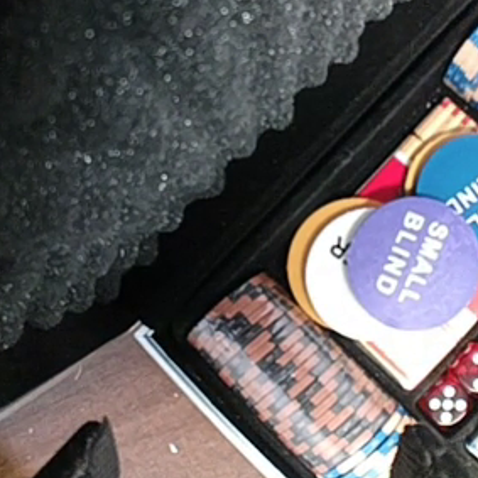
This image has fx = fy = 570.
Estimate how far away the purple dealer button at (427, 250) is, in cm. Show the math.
Physical span ≈ 4.5 cm
Endpoints: (368, 310), (460, 218)
Span in pixels = √((460 - 368)² + (310 - 218)²) = 130 px
Depth = focal length × physical span / span in pixels = 570 × 4.5 / 130 = 19.7 cm
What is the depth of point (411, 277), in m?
0.185
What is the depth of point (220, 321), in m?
0.189
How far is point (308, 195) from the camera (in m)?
0.198
